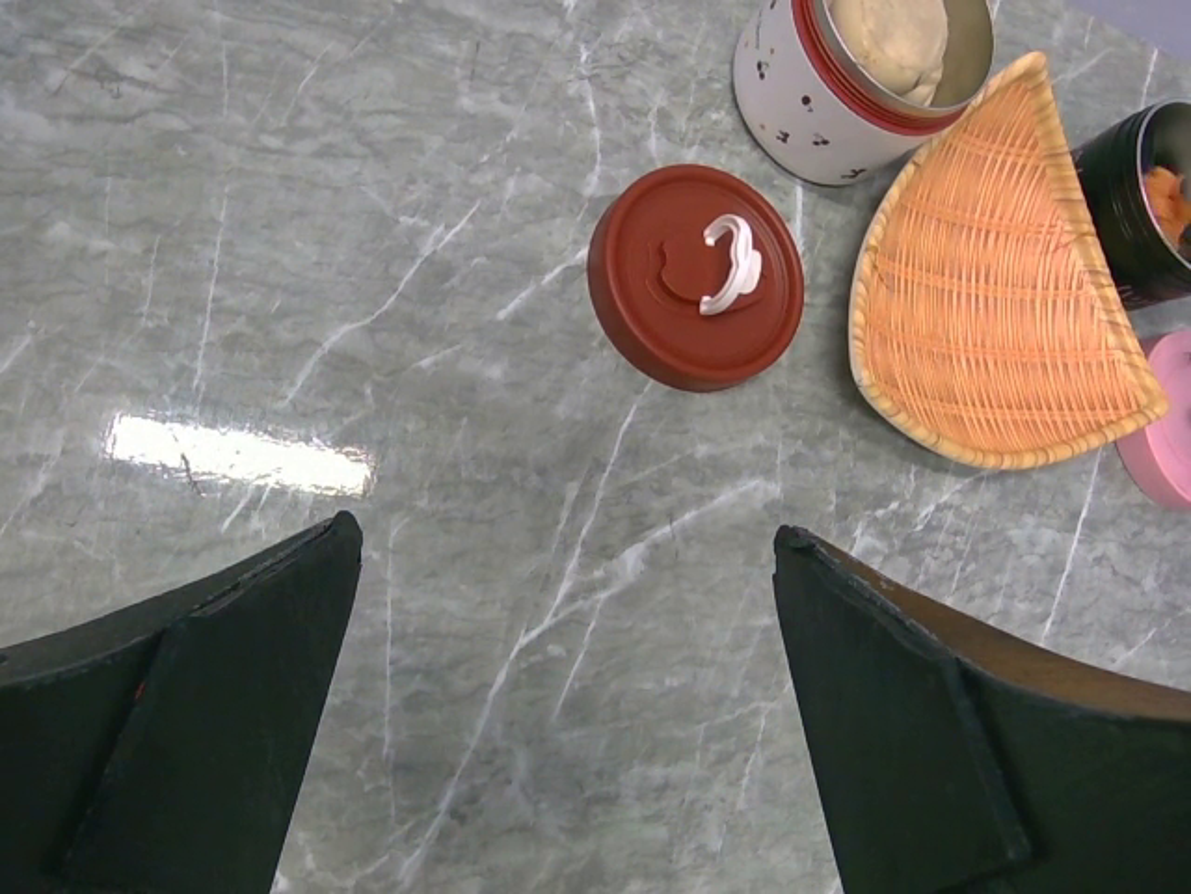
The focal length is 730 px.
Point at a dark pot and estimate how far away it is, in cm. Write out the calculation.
Position in the image: (1117, 243)
Opposite edges: (1131, 114), (1131, 308)
Span in the image = 308 - 114 = 194 px
Actual span ≈ 11.6 cm
Depth = focal length * actual span / span in the image = 730 * 11.6 / 194 = 43.6 cm
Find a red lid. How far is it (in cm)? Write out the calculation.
Position in the image: (670, 298)
Opposite edges: (616, 198), (776, 359)
Span in the image = sqrt((776 - 616)^2 + (359 - 198)^2) = 227 px
Actual span ≈ 11.3 cm
Depth = focal length * actual span / span in the image = 730 * 11.3 / 227 = 36.3 cm
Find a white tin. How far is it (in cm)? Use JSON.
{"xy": [801, 94], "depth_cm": 36.0}
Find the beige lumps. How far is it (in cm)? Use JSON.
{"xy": [890, 38], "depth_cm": 33.0}
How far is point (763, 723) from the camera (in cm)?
36.0
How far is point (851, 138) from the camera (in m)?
0.37
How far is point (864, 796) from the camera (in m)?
0.10
